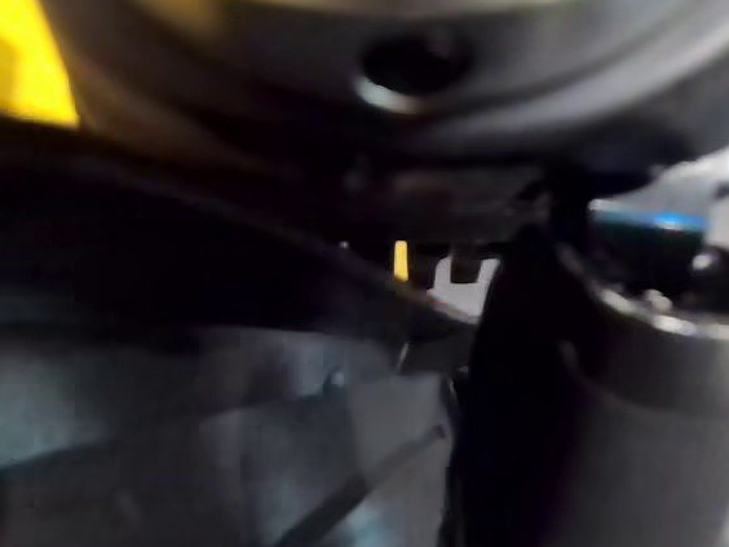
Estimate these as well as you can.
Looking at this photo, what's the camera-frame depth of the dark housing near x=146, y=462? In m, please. 0.086 meters
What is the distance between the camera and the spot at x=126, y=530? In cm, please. 7.9 centimeters
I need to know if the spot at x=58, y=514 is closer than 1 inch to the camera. No
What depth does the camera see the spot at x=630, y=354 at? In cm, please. 4.3 centimeters
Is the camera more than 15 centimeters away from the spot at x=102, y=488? No
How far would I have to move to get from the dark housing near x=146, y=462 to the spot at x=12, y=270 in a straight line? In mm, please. 48 millimeters
